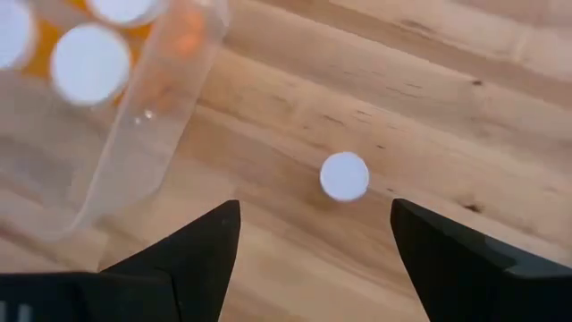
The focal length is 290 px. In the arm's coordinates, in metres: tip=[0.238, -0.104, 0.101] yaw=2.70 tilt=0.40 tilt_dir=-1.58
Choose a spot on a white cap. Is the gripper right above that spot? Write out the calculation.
White cap: pixel (344, 173)
Where the gripper would land: (328, 192)
Gap right in the picture ≈ 0.008 m
Gap up in the picture ≈ 0.011 m
Picture right, in the arm's axes = (cos(yaw), sin(yaw)) = (cos(2.70), sin(2.70)) = (-0.904, 0.427)
Picture up, in the arm's axes = (-sin(yaw), cos(yaw)) = (-0.427, -0.904)
Move = gap right × picture right + gap up × picture up = 0.008 × (-0.904, 0.427) + 0.011 × (-0.427, -0.904) = (-0.012, -0.007) m
Goal = tip + move = (0.238, -0.104) + (-0.012, -0.007) = (0.226, -0.111) m
Length of the move = √((-0.012)² + (-0.007)²) = 0.014 m
Lined up (within 0.02 m)? 0.014 < 0.02, so yes
